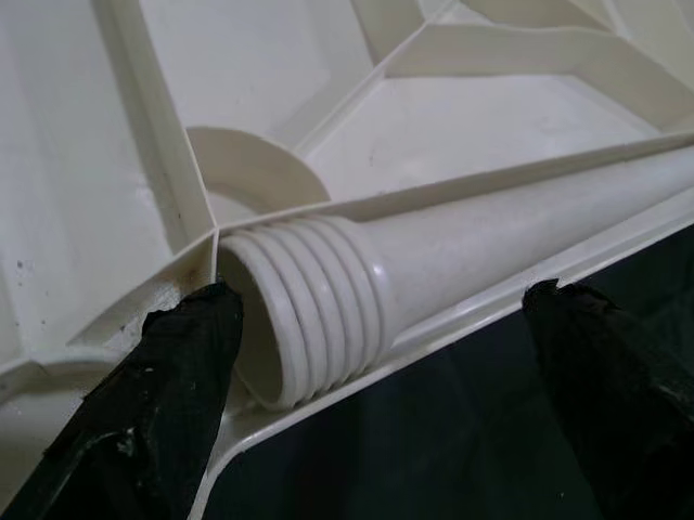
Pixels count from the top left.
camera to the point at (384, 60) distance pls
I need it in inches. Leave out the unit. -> 6.7
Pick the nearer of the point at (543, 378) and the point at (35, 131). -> point at (543, 378)
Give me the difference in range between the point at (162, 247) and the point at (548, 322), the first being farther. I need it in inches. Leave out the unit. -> 1.0
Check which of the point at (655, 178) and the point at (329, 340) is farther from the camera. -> point at (655, 178)
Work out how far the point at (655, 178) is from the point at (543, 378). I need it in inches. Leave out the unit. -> 5.8
